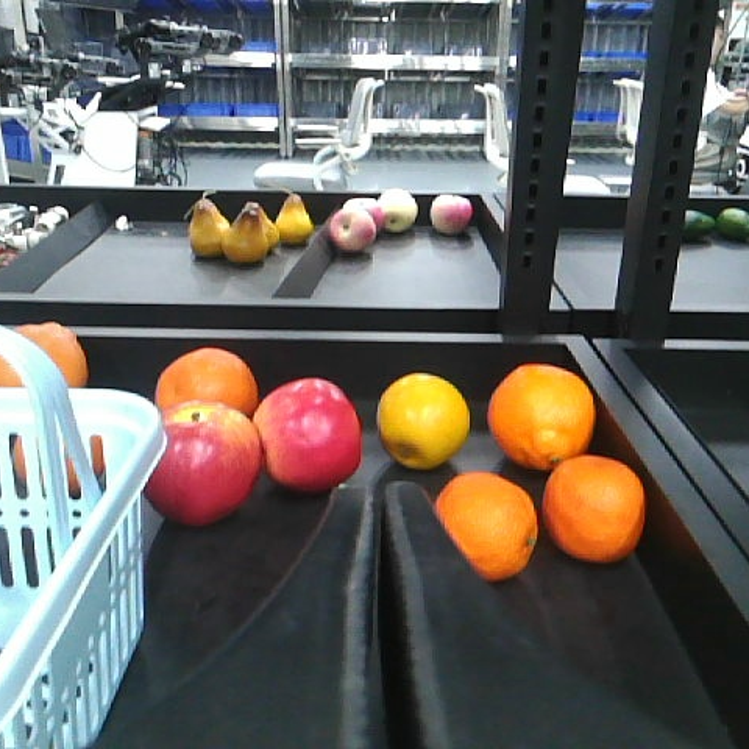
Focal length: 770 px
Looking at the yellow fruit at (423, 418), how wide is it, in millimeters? about 84 millimeters
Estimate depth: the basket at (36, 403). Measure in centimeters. about 32 centimeters
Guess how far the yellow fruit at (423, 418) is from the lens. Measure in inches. about 27 inches
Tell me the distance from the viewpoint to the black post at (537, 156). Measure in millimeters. about 780 millimeters
